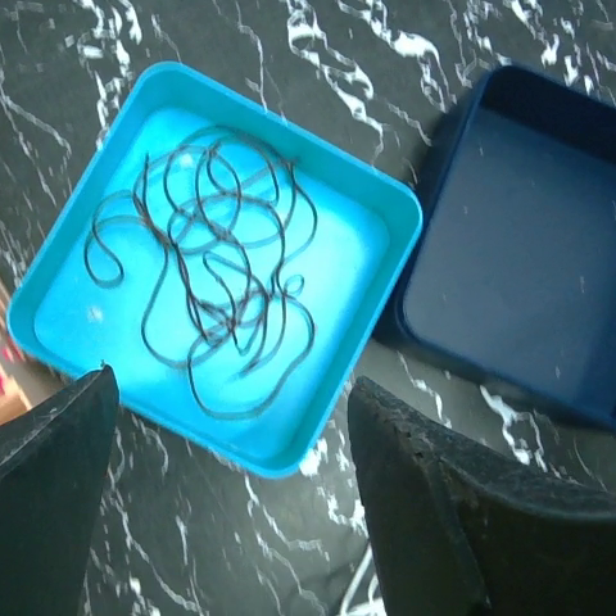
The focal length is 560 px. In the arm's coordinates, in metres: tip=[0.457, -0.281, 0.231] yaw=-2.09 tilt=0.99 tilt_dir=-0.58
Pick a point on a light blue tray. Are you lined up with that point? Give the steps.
Light blue tray: at (371, 207)
Spot straight below the gripper: (203, 376)
Error right in the image ≈ 0.111 m
Error up in the image ≈ 0.112 m
Image right, in the arm's axes = (cos(yaw), sin(yaw)) = (cos(-2.09), sin(-2.09)) = (-0.496, -0.868)
Image up, in the arm's axes = (-sin(yaw), cos(yaw)) = (0.868, -0.496)
Move = error right * image right + error up * image up = 0.111 * (-0.496, -0.868) + 0.112 * (0.868, -0.496) = (0.042, -0.152) m
New position = tip + move = (0.457, -0.281) + (0.042, -0.152) = (0.499, -0.433) m
Length of the move = sqrt(0.042^2 + (-0.152)^2) = 0.158 m
Lined up (within 0.02 m)? 0.158 >= 0.02, so no
